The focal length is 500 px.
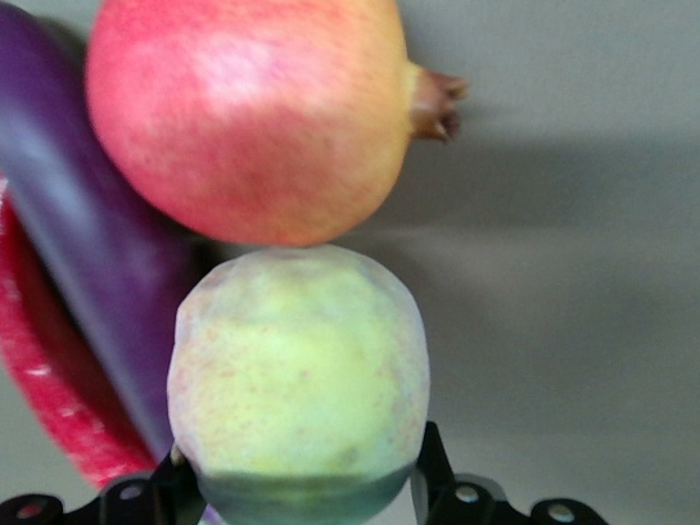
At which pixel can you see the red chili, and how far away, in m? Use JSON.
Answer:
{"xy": [30, 363], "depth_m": 0.162}

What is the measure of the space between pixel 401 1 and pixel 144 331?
12.1 cm

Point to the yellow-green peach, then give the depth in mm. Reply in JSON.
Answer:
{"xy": [299, 379], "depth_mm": 106}

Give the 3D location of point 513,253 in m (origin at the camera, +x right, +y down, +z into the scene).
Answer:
(0.055, -0.003, 0.166)

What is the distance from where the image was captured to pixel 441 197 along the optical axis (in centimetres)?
16.2

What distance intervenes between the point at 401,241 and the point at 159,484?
0.101m

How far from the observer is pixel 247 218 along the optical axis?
100 mm

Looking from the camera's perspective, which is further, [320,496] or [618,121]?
[618,121]

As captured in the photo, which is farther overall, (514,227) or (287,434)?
(514,227)

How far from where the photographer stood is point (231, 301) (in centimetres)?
11.8

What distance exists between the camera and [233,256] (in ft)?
0.551

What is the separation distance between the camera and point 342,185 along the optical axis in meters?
0.096

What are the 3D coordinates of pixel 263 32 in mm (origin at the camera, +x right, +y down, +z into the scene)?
(-15, -40, 87)

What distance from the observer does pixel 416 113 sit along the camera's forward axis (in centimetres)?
10.1

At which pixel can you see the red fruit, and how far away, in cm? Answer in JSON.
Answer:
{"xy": [249, 95], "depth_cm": 8.8}

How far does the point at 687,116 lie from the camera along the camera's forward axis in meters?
0.147

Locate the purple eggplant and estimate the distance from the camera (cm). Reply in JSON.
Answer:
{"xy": [75, 236], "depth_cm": 13.5}

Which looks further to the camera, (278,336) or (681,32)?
(681,32)

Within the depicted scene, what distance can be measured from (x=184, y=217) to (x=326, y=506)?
0.232ft

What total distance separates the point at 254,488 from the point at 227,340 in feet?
0.108

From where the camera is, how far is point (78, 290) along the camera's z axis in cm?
14.3
